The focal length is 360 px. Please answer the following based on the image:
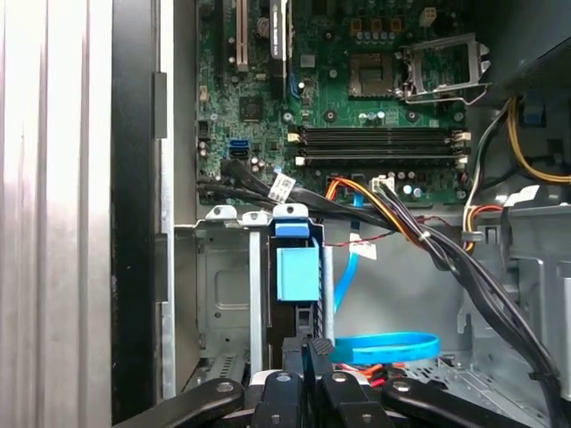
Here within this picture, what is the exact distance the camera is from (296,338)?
17.4 cm

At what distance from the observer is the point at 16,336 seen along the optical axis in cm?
32.7

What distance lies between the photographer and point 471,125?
1.092ft

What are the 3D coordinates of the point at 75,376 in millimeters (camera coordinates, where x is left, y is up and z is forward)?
(194, -148, 326)

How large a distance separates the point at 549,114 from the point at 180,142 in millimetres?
340

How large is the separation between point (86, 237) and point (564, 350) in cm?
36.4

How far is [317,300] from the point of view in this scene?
177 mm

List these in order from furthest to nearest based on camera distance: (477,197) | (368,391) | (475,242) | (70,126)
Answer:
1. (70,126)
2. (477,197)
3. (475,242)
4. (368,391)

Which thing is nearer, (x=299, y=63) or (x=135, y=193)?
(x=135, y=193)

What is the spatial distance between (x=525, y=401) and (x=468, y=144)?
0.22m

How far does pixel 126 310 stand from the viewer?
0.513ft

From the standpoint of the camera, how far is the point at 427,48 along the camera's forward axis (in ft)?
1.04

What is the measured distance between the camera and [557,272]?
0.722 ft

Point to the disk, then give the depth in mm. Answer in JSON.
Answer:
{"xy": [297, 272], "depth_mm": 175}

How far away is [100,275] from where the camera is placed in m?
0.33

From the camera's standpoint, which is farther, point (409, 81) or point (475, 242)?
point (409, 81)

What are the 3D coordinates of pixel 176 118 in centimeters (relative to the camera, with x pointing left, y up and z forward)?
(7.7, 7.2, 25.5)

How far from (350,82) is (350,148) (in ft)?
0.21
